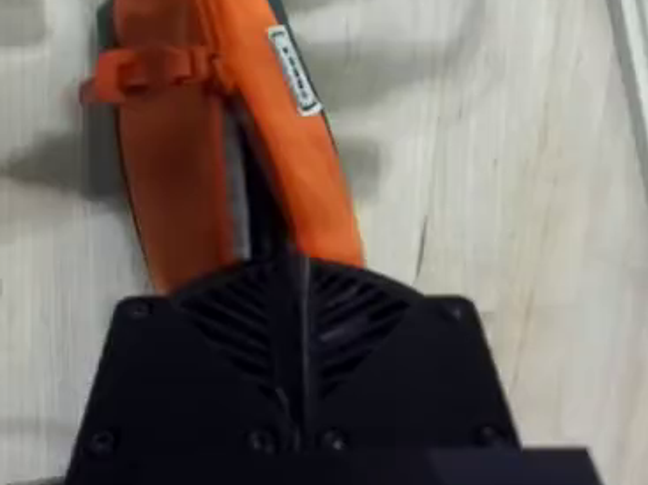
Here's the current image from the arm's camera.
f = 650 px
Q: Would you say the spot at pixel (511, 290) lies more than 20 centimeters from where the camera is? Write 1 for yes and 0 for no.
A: 1
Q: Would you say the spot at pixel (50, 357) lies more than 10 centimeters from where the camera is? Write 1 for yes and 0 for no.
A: 1
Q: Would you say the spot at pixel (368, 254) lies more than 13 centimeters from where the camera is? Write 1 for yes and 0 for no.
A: 1
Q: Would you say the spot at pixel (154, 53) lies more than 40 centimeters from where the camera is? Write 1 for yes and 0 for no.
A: 0
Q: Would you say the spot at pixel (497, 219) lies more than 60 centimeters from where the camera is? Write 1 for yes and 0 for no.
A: 0
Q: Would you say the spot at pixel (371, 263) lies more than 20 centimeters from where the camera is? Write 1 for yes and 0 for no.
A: 1
